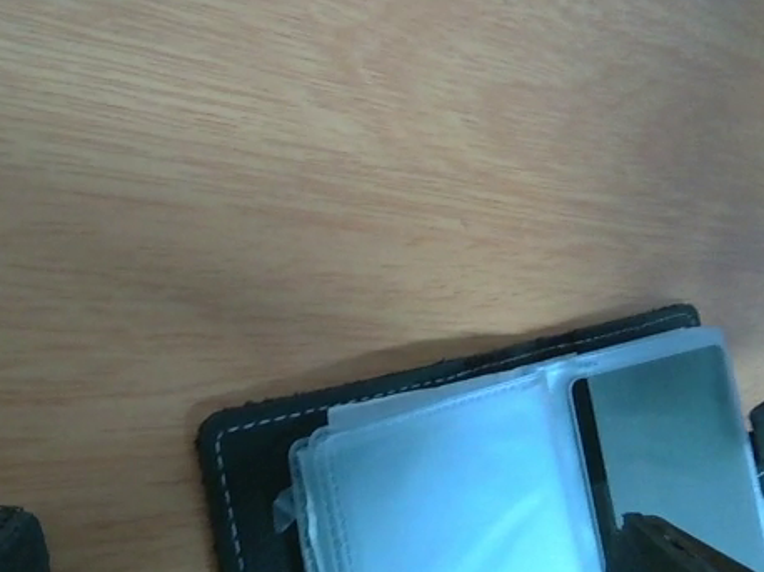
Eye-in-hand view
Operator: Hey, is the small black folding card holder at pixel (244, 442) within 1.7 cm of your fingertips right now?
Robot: No.
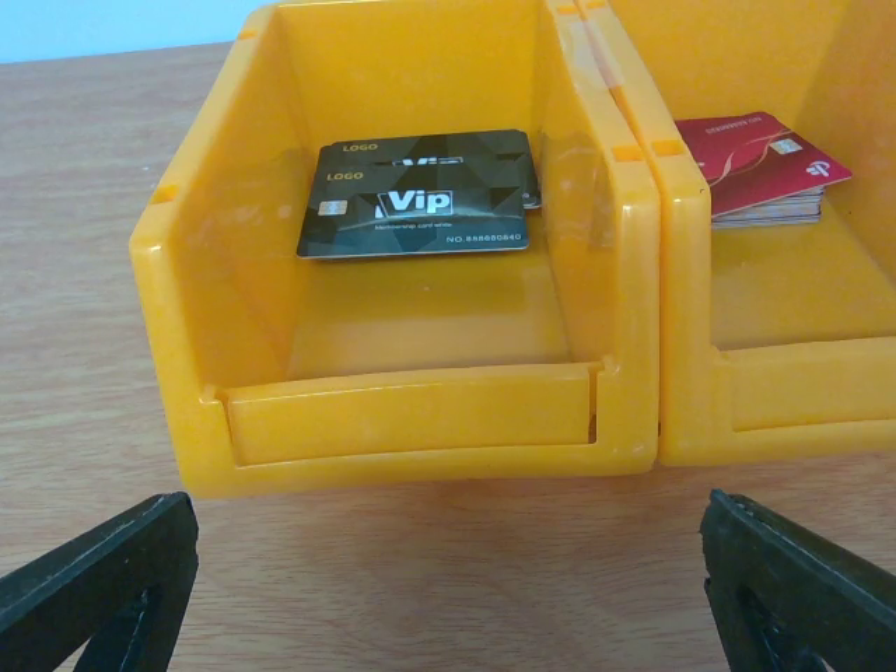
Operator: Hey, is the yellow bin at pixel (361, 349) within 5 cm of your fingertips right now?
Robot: No.
